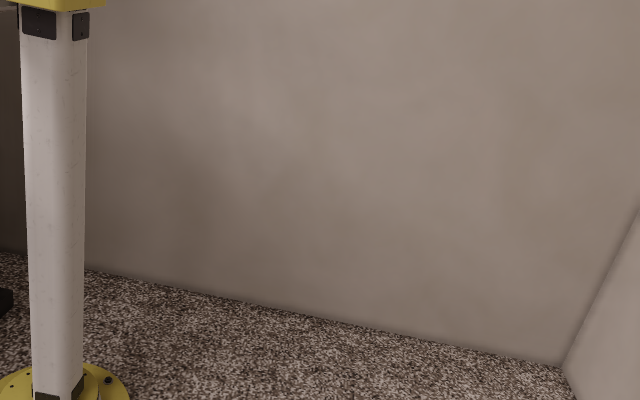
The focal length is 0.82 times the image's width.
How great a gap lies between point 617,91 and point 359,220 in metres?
0.83

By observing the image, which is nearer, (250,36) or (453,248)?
(250,36)

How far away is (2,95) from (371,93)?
113.7 cm

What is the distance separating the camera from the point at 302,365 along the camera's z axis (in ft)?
5.36

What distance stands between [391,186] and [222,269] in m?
0.65

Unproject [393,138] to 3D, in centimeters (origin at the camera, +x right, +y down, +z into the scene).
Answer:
(22.2, -18.6, 158.7)

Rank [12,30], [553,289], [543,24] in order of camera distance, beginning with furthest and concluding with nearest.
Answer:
1. [553,289]
2. [12,30]
3. [543,24]

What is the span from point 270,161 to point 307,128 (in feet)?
0.53

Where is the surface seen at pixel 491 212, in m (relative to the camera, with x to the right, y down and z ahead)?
(0.543, 0.040, 1.661)

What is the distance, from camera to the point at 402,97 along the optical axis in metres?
1.54

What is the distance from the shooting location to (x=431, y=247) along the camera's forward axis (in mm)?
1725

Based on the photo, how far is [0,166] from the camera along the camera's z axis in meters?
1.72

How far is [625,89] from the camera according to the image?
4.861 feet

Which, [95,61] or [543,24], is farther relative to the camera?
[95,61]

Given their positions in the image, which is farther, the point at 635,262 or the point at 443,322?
the point at 443,322

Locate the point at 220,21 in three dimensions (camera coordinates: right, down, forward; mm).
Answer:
(-282, -506, 1488)

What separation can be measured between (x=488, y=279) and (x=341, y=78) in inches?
32.70

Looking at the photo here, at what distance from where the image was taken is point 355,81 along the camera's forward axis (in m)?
1.53

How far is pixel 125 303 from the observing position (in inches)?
68.21

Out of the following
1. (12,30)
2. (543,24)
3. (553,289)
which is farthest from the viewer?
(553,289)

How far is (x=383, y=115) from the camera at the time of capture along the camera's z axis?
5.123ft

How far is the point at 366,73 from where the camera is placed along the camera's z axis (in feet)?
4.97

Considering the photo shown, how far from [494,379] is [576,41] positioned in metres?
1.09
